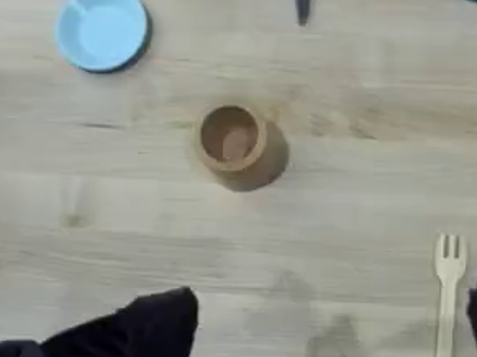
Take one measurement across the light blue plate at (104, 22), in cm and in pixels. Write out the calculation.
Physical size ~ 8.0 cm
Edges: (56, 28), (148, 28)
Size in the image = 148 - 56 = 92 px
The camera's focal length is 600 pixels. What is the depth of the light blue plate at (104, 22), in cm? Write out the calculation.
Distance from the camera = focal length * physical size / size in the image = 600 * 8.0 / 92 = 52.2 cm
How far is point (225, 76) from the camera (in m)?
0.513
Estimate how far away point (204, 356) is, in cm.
47.9
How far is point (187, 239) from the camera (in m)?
0.493
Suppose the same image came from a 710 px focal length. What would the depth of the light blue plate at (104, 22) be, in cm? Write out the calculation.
Distance from the camera = focal length * physical size / size in the image = 710 * 8.0 / 92 = 61.7 cm
